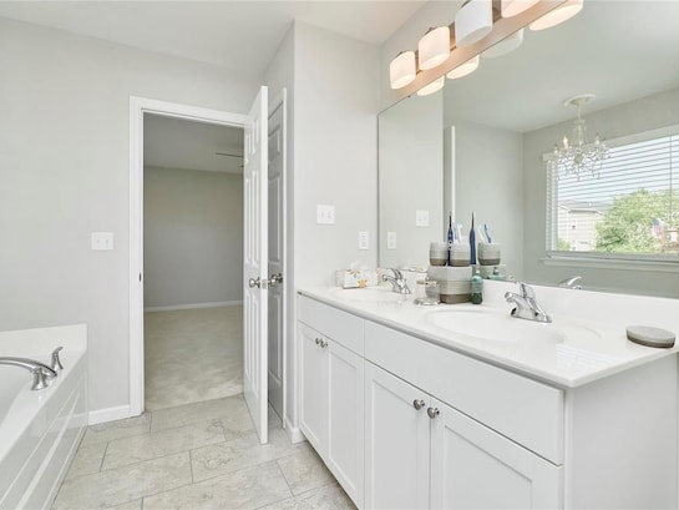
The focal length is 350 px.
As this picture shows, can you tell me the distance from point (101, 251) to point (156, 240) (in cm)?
396

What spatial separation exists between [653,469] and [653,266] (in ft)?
1.79

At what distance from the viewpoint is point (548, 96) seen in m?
1.28

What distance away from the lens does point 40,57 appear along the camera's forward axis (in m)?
2.14

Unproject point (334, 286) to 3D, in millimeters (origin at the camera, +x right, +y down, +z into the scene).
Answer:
(-25, 185, 2068)

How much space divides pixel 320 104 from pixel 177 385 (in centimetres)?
234

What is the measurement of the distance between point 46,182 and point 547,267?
271cm

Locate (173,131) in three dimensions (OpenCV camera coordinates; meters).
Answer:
(-1.83, -1.37, 3.96)

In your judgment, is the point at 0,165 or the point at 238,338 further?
the point at 238,338

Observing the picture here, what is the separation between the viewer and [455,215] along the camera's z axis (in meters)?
1.71

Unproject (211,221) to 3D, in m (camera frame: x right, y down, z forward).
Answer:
(-2.27, -0.60, 6.31)

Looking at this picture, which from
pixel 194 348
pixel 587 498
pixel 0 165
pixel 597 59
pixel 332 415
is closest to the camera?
pixel 587 498

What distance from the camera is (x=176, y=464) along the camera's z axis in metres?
1.78

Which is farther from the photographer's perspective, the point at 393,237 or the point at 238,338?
the point at 238,338

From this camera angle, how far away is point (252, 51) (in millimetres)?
2368

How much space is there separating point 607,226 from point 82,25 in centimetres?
289

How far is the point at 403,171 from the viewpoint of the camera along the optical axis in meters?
2.06

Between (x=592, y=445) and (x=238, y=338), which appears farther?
(x=238, y=338)

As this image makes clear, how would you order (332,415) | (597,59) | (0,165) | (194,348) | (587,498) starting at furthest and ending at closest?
(194,348)
(0,165)
(332,415)
(597,59)
(587,498)

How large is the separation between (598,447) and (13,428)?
5.85 feet

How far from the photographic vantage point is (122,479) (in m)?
1.68

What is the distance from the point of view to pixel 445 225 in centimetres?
176

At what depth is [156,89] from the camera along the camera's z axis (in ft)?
7.82
